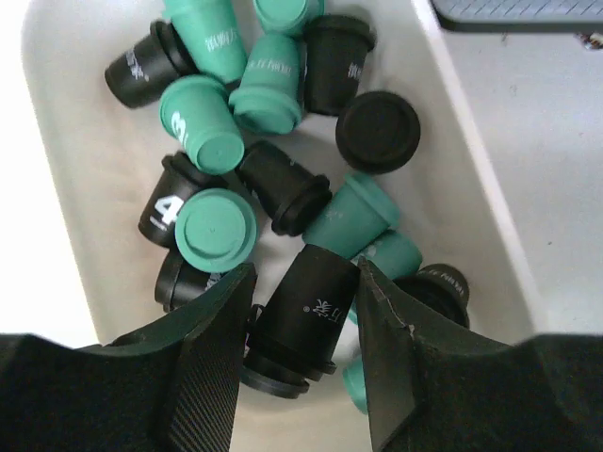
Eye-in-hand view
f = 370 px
the point at (195, 58) z distance from camera (centimetres): 18
the point at (278, 407) camera range (centimetres): 19
the point at (522, 110) camera range (centimetres): 20
